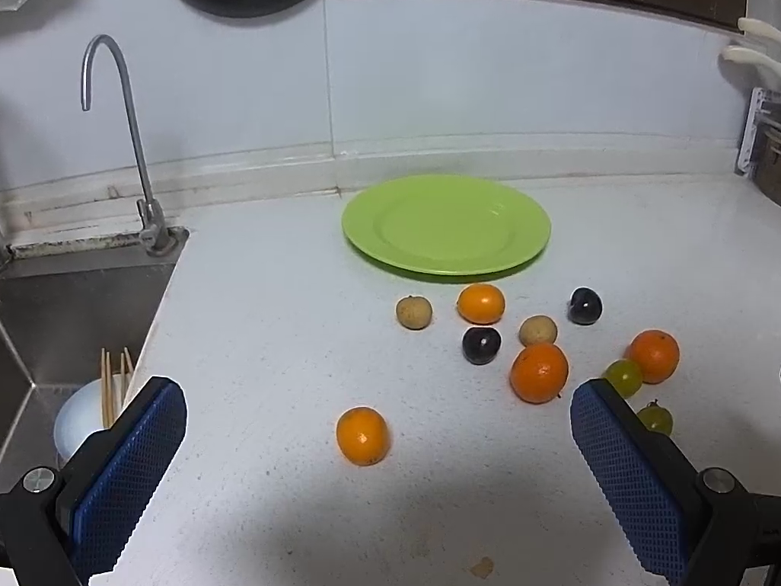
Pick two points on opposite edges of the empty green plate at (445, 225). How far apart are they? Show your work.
True size ≈ 21.6 cm
Edges: (341, 219), (550, 235)
Size in pixels = √((550 − 341)² + (235 − 219)²) = 210 px
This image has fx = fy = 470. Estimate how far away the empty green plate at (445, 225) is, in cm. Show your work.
Distance = focal length × true size / size in pixels = 470 × 21.6 / 210 = 48.3 cm
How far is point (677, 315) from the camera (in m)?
0.356
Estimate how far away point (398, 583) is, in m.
0.190
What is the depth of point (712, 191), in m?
0.588
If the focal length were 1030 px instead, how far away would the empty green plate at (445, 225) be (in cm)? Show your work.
Distance = focal length × true size / size in pixels = 1030 × 21.6 / 210 = 105.9 cm
